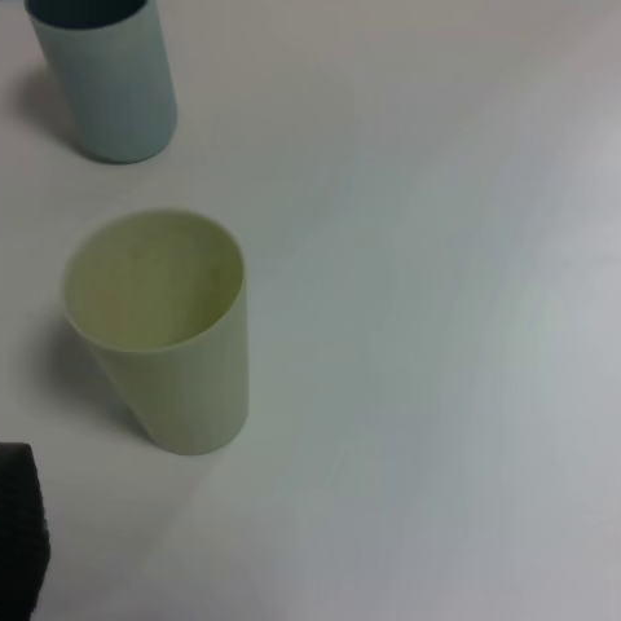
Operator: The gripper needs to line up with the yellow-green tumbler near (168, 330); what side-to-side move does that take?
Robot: left by 8.7 cm
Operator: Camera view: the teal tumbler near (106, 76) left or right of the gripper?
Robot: left
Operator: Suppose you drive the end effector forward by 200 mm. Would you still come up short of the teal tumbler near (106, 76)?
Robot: yes
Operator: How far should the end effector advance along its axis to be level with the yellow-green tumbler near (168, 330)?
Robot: roughly 25.8 cm
